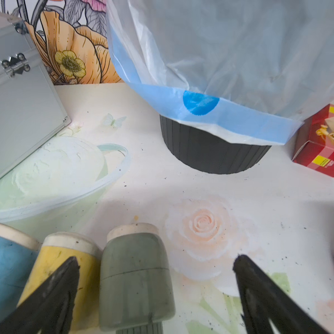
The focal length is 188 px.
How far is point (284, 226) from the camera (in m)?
0.238
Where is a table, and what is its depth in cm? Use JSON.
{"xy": [152, 178], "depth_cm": 28.5}
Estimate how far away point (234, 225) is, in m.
0.241
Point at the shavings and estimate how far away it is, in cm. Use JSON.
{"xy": [283, 224], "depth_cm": 23.9}
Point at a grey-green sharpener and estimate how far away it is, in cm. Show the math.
Position in the image: (135, 274)
Endpoints: (99, 280), (169, 271)
Size in pixels = √((169 − 99)² + (280 − 271)²) = 71 px
Actual size ≈ 5.4 cm
Distance = focal length × actual size ÷ size in pixels = 188 × 5.4 ÷ 71 = 14.3 cm
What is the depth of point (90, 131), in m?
0.349
